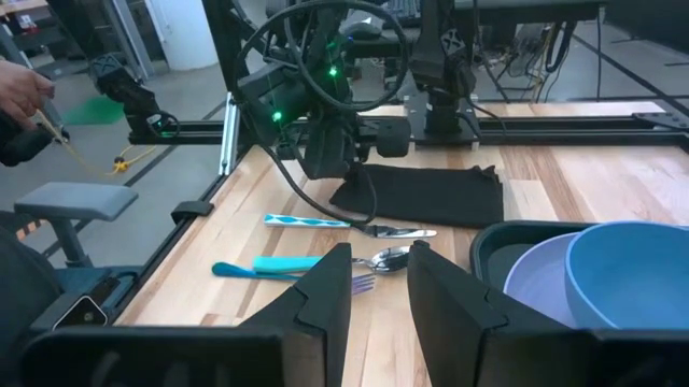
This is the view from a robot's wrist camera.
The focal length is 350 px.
EE-frame vertical error the fork at pixel [226, 269]:
17.5 cm down
left or right the lavender plate at pixel [534, 284]:
right
the lavender plate at pixel [534, 284] distance along gripper axis:
19.5 cm
the knife at pixel [285, 220] left-right relation to gripper:
left
the pale blue bowl at pixel [628, 256] left/right from fingers:
25.1 cm right
the tray at pixel [510, 237] sideways distance from gripper:
18.4 cm right
L/R of the fork at pixel [226, 269] w.r.t. gripper:
left
